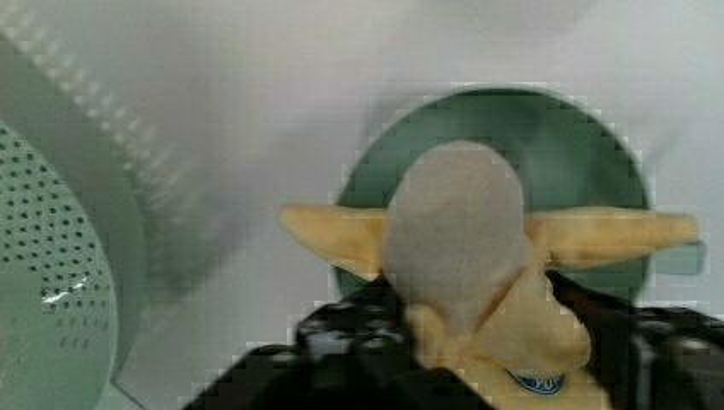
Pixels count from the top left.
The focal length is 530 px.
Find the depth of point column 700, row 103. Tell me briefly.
That's 271 millimetres.
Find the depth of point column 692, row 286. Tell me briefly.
That's 262 millimetres.
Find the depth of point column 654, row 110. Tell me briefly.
That's 271 millimetres.
